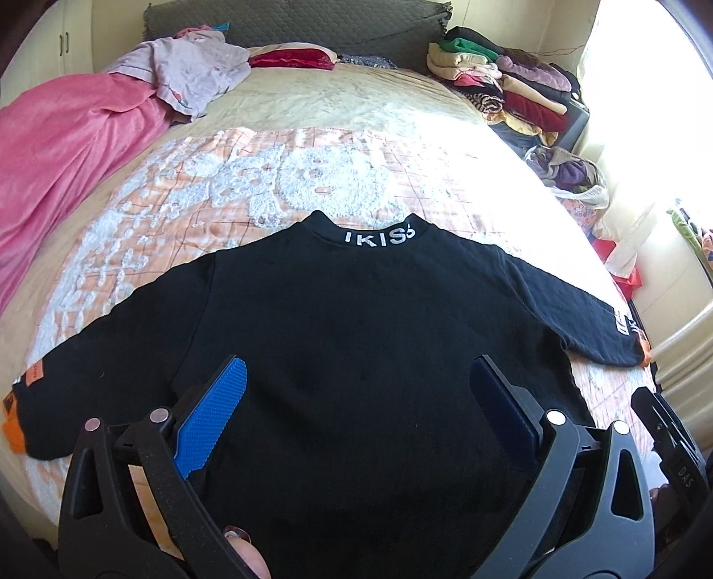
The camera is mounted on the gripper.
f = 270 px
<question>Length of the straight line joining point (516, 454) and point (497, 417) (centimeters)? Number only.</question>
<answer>1.8</answer>
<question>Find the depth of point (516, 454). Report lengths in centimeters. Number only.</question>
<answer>6.4</answer>
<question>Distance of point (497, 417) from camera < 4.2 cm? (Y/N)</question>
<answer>N.</answer>
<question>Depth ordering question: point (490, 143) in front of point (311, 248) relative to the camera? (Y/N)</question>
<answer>N.</answer>
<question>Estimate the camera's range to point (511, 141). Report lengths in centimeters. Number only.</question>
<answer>129.9</answer>
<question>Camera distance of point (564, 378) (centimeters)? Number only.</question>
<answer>23.4</answer>
